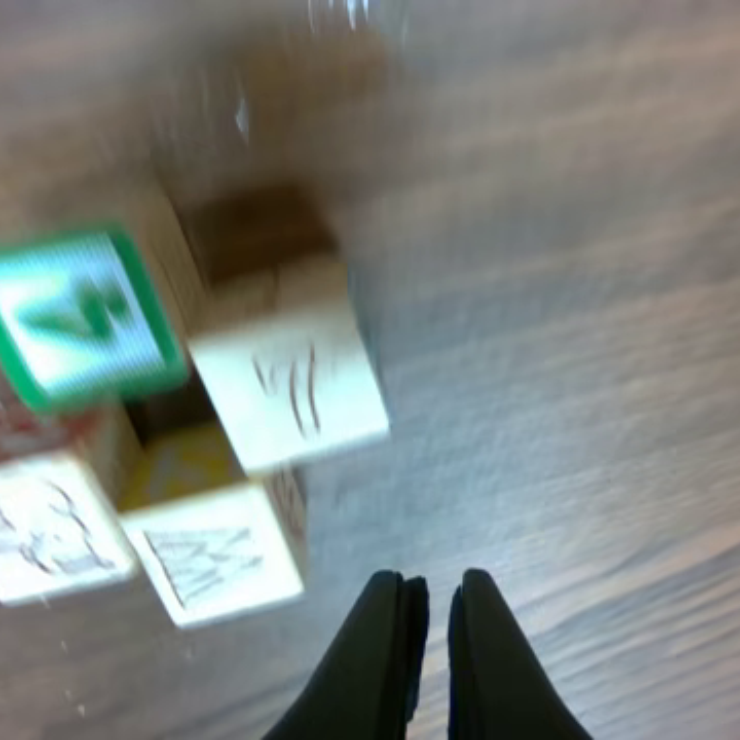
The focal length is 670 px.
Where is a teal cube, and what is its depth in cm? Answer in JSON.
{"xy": [58, 294], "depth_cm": 11.1}
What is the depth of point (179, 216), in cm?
13.8
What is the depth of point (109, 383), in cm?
11.9
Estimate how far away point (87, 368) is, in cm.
11.7
